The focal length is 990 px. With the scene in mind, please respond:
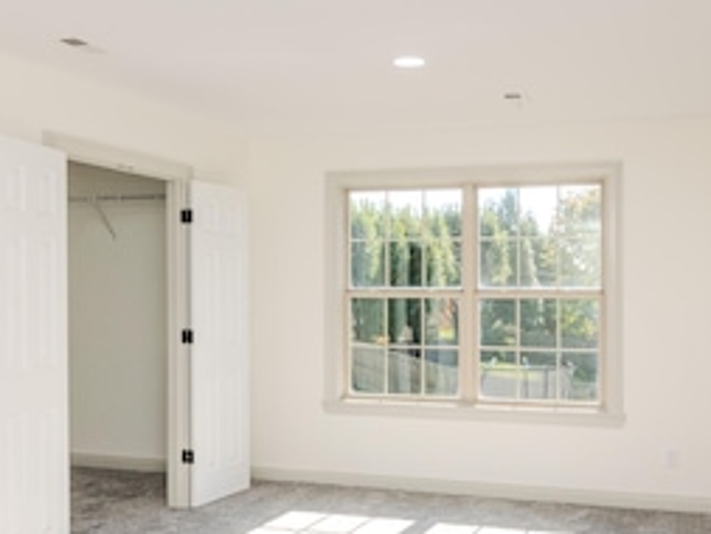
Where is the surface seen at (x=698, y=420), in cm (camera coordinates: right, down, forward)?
(213, 97, 621)

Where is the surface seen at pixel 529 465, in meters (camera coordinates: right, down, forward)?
(1.15, 1.32, 6.51)

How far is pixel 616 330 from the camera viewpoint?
6.47 m

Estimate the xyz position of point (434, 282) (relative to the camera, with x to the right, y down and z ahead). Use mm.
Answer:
(542, 126, 6984)

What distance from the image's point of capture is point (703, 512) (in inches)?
241

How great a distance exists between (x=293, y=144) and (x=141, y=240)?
1514mm

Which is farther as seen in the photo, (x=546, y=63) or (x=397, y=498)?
(x=397, y=498)

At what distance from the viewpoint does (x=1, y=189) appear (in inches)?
169

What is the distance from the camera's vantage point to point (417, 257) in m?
7.04

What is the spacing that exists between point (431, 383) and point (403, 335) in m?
0.39

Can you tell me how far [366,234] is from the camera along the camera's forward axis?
23.5 ft

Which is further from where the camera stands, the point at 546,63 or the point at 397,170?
the point at 397,170

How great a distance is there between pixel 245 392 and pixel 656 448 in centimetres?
272

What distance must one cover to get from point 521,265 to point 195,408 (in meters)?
2.40

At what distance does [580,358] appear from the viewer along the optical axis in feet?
21.8

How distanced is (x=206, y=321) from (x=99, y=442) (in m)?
2.13

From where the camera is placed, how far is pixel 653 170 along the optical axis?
6.37 meters

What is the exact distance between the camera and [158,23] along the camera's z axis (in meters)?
4.10

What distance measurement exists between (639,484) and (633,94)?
2436 millimetres

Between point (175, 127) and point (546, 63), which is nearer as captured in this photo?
point (546, 63)
